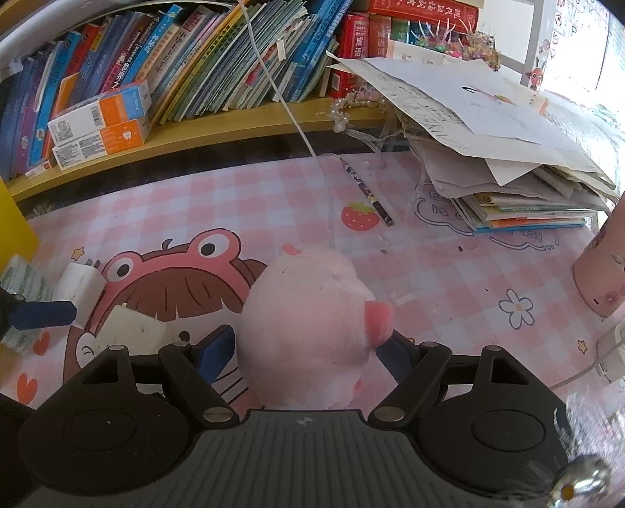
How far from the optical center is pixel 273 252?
251mm

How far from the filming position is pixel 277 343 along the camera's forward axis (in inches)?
4.13

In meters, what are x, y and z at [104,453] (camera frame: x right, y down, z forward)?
(-0.039, 0.038, 0.037)

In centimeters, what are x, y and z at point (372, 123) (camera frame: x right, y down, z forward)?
(9.3, -18.2, 34.9)

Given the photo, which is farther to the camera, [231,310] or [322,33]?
[322,33]

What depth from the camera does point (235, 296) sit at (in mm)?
221

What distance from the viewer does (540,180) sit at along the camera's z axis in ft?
0.738

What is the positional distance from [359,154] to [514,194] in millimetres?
202

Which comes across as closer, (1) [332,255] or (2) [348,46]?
(1) [332,255]

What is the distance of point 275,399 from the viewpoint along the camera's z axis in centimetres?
10.9

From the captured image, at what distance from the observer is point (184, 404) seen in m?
0.061

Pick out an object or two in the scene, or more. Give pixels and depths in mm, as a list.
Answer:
- checked desk mat [449, 273]: 235 mm

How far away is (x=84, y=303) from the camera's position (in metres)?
0.192

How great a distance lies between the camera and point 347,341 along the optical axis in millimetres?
103

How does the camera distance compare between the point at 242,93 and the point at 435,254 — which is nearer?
the point at 435,254

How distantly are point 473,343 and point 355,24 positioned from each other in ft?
1.313

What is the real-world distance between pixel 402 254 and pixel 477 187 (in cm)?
9.6
